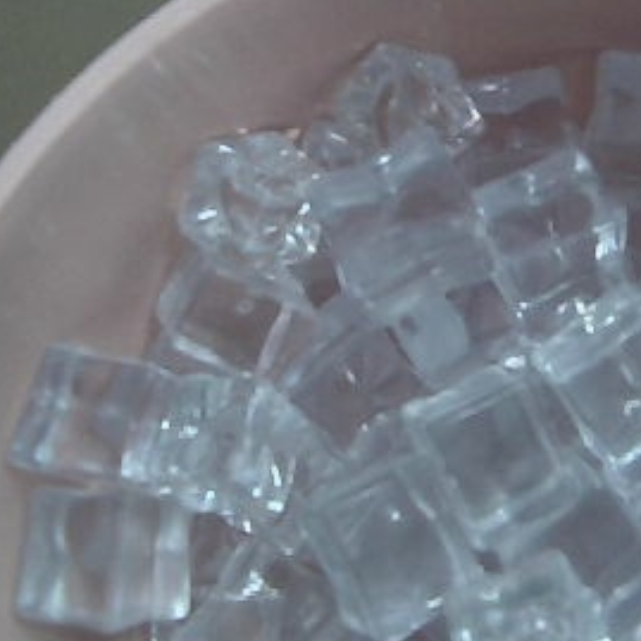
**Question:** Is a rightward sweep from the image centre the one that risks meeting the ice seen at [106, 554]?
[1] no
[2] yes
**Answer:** 1

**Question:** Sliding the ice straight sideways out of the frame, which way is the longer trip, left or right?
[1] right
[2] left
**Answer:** 1

